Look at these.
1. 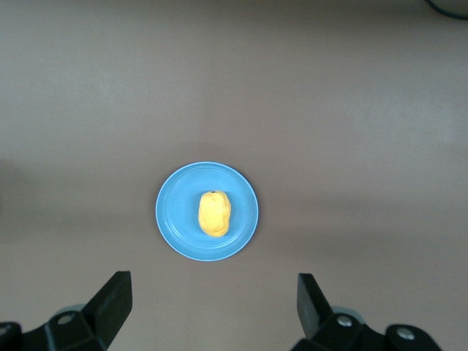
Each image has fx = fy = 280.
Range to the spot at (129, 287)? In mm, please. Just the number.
149
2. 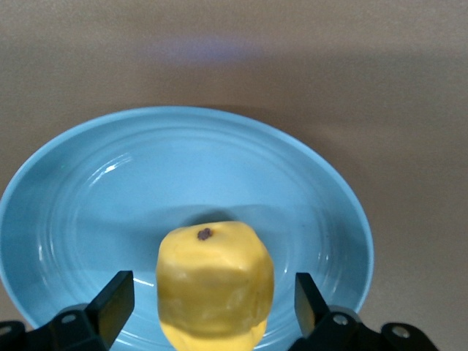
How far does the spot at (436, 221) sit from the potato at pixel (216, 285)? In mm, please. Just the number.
134
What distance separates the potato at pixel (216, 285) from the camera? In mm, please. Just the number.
121
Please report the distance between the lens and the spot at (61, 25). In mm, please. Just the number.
119
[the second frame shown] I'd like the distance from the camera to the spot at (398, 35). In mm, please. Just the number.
121
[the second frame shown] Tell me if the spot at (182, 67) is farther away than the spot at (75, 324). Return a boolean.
True
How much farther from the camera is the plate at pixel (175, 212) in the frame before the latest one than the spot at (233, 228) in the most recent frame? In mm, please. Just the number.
428
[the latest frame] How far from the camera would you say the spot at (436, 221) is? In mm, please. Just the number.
163
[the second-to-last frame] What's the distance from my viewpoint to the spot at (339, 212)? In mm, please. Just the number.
567
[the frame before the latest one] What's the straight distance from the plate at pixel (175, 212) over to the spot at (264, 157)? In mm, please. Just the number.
208
